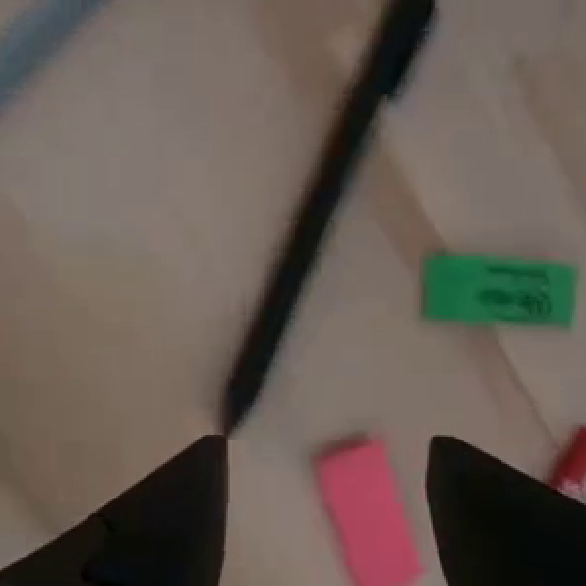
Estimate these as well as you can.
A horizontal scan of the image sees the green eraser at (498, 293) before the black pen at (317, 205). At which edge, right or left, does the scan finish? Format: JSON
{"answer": "left"}
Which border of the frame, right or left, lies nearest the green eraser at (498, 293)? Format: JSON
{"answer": "right"}
